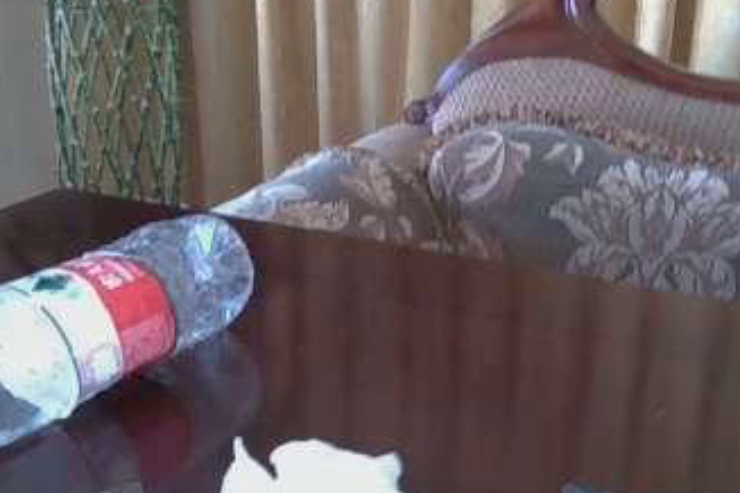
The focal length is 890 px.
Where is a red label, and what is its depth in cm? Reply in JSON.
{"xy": [132, 292], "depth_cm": 37.9}
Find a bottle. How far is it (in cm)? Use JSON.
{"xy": [1, 365], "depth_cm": 34.2}
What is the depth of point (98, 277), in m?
0.38
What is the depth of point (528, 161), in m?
1.41
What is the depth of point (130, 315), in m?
0.37
